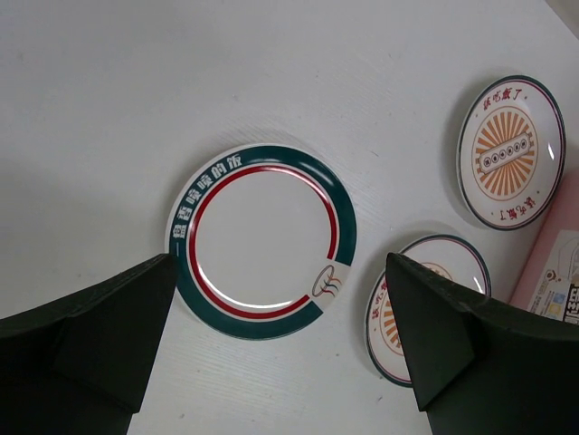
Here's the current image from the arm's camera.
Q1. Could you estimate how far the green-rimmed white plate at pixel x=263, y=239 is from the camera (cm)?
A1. 32.8 cm

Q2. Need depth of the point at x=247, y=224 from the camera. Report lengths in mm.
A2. 320 mm

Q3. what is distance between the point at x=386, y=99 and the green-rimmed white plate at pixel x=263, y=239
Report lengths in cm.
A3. 18.9 cm

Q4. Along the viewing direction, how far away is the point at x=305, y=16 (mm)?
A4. 317 mm

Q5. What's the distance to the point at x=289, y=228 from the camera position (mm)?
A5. 335 mm

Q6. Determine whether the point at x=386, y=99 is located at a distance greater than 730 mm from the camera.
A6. no

